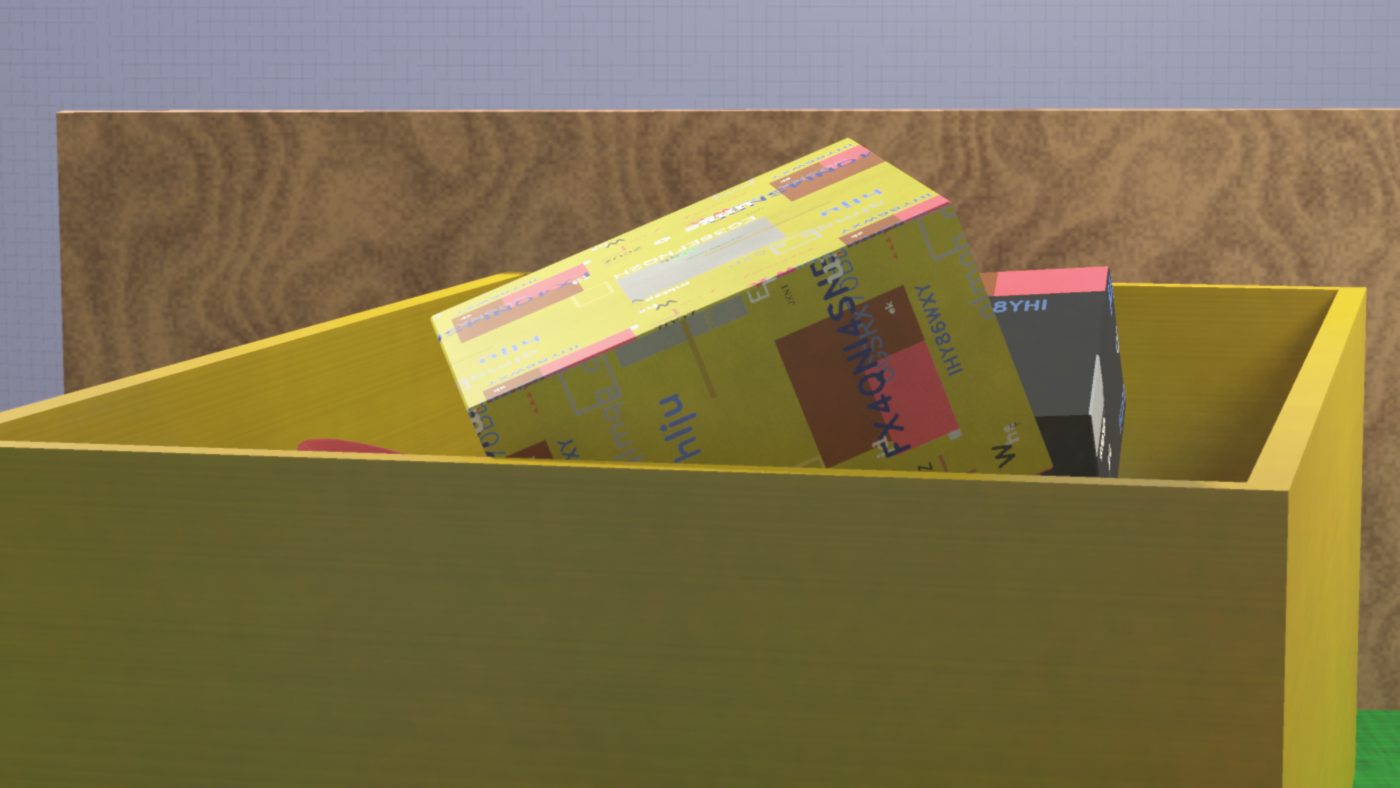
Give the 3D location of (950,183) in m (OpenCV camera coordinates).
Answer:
(0.121, -0.102, 1.509)

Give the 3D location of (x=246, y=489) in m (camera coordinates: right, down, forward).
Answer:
(-0.128, 0.027, 0.881)

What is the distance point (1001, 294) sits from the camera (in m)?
1.130

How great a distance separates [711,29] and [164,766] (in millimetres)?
3706

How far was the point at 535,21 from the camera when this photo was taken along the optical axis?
462.0 cm

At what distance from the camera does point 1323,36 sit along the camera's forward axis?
429.4cm

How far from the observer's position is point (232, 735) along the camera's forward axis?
2.923 ft

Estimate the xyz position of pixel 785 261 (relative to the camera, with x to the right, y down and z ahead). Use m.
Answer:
(0.025, -0.038, 0.902)

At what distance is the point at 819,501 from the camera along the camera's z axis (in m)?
0.841

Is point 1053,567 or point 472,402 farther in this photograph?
point 472,402

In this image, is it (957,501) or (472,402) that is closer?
(957,501)

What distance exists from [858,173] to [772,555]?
173 mm

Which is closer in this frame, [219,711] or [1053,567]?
[1053,567]

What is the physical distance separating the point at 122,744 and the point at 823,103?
3663 millimetres

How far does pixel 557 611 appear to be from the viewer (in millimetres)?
863

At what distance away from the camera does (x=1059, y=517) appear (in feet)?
2.709

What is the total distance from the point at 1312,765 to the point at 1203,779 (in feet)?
0.582

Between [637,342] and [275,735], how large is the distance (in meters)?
0.152

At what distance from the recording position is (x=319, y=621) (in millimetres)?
880

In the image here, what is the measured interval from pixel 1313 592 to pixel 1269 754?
0.504ft

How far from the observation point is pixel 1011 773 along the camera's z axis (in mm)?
837
